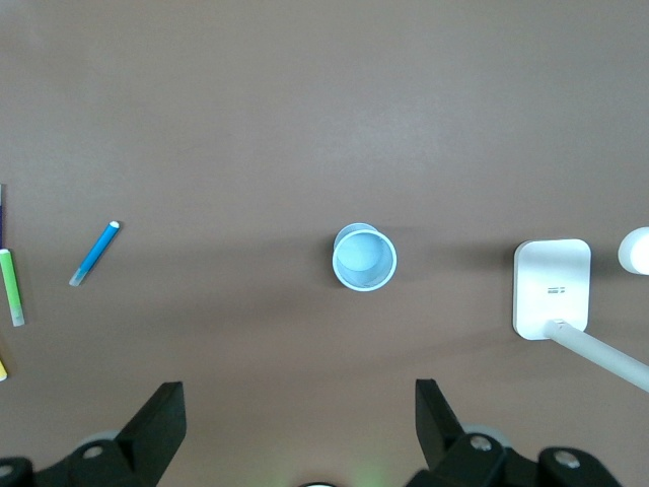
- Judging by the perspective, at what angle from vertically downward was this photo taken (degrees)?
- 8°
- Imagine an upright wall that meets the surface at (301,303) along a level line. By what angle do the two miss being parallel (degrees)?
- 90°
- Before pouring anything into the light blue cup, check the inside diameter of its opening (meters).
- 0.082 meters
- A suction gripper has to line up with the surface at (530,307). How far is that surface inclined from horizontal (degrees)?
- 4°
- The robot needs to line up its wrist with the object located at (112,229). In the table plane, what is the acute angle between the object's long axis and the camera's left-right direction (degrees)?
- 50°
